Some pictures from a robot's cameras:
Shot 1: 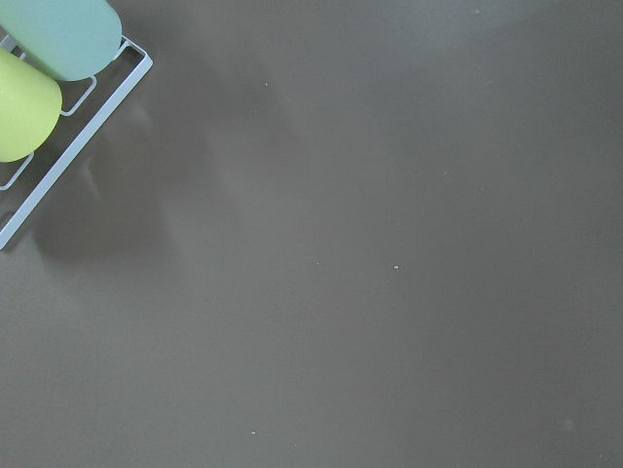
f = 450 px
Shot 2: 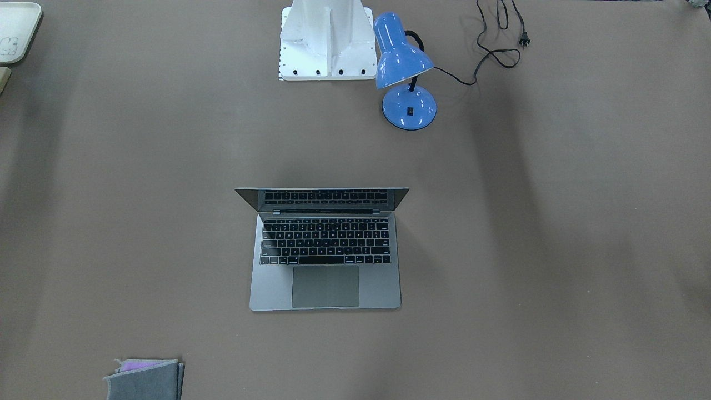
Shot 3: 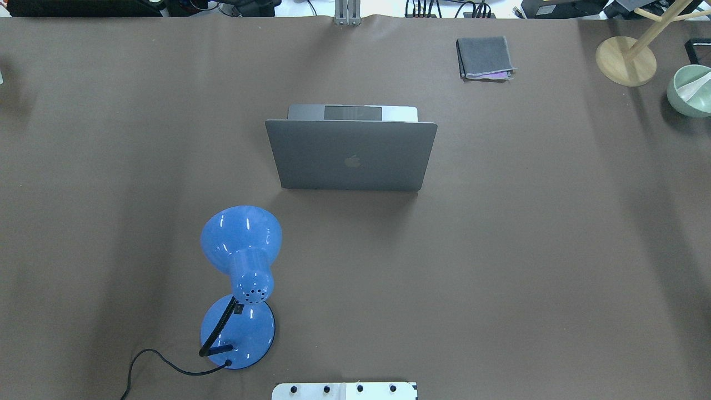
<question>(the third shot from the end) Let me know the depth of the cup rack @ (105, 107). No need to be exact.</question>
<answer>41 centimeters</answer>
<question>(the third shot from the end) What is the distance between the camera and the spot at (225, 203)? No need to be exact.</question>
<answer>40 centimeters</answer>
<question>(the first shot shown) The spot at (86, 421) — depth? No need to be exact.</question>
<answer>38 centimeters</answer>
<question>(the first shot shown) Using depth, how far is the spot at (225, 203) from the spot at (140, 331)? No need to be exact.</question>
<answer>13 centimeters</answer>
